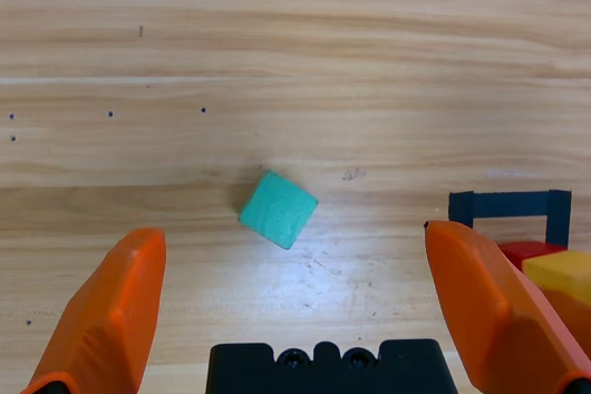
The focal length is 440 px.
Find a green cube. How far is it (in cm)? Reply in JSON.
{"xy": [280, 209], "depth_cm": 29.3}
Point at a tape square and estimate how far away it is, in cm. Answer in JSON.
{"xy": [506, 204], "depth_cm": 34.6}
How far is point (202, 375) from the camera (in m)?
0.343
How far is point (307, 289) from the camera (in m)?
0.342
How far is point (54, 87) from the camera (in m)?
0.311
